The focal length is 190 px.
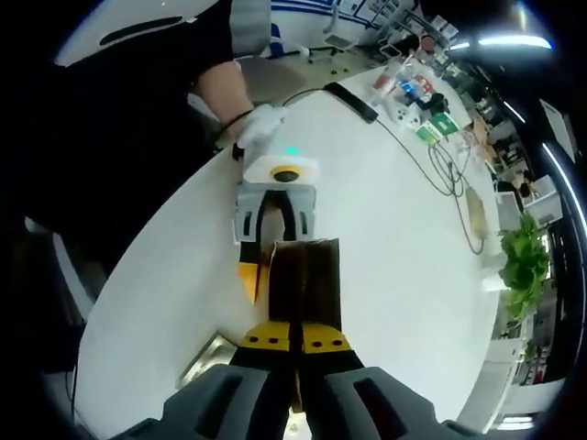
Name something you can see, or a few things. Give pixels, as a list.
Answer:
- potted plant [525,266]

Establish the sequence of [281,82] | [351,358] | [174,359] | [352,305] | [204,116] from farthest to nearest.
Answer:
[281,82] > [204,116] > [352,305] > [174,359] > [351,358]

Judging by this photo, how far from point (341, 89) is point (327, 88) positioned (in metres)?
0.045

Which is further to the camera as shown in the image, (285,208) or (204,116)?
(204,116)

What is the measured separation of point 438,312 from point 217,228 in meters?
0.494

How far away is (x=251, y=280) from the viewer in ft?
0.638

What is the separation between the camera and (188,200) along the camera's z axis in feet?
0.794

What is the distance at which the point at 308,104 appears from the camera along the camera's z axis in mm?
386

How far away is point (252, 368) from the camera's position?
5.8 centimetres

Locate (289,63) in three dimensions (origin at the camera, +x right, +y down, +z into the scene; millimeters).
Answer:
(-162, -1958, 1736)

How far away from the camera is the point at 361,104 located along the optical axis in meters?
0.446

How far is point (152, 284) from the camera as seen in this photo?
192mm

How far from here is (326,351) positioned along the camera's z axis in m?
0.074

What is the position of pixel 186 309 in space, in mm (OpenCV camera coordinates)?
(-149, 107, 201)

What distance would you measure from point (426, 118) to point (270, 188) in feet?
2.020

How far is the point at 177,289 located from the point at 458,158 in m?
1.089

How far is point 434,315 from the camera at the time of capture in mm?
339

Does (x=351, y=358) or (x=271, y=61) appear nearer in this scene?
(x=351, y=358)
